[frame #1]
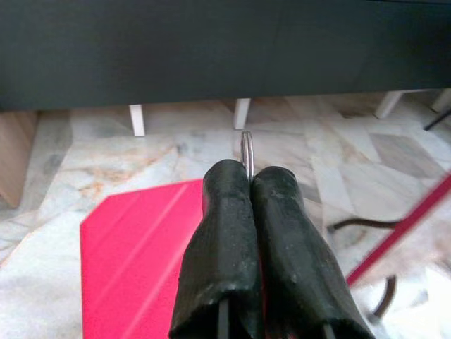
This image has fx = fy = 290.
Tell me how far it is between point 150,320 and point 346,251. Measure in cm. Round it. Around 77 centimeters.
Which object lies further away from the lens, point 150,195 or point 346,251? Point 346,251.
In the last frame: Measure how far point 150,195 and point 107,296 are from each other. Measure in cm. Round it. Around 14 centimeters.
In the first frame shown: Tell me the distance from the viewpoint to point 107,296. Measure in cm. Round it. Around 32 centimeters.
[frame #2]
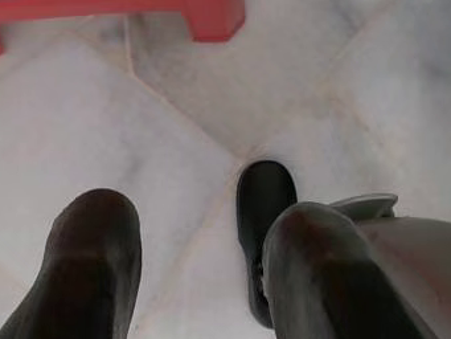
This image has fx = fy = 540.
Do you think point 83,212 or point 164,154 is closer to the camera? Point 83,212.
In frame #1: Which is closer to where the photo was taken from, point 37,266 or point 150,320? Point 150,320.
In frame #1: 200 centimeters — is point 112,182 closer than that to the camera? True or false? True.
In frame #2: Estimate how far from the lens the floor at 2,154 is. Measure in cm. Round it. Around 64 centimeters.
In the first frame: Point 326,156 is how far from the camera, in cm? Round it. Around 120 centimeters.
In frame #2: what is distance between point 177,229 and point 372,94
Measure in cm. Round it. Around 28 centimeters.
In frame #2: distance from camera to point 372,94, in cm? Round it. Around 66 centimeters.
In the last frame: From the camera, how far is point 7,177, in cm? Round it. Around 64 centimeters.
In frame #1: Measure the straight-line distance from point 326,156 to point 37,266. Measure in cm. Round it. Around 107 centimeters.
